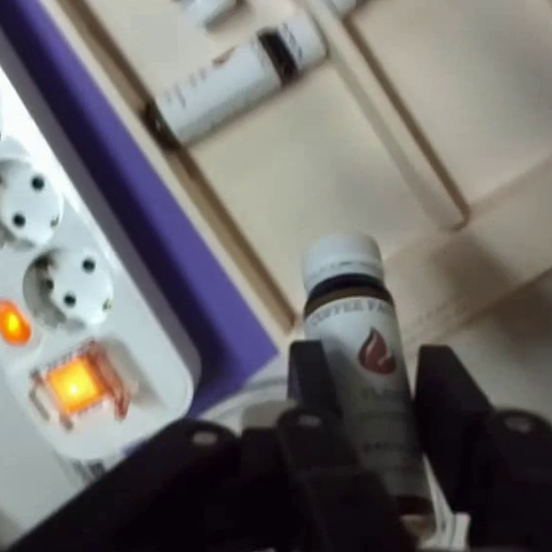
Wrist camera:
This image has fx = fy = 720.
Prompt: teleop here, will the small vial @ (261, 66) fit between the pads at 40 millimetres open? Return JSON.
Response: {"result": true}

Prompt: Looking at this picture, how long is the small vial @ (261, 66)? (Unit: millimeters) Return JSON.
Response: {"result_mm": 83}

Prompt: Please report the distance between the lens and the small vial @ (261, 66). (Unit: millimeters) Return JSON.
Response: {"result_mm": 302}

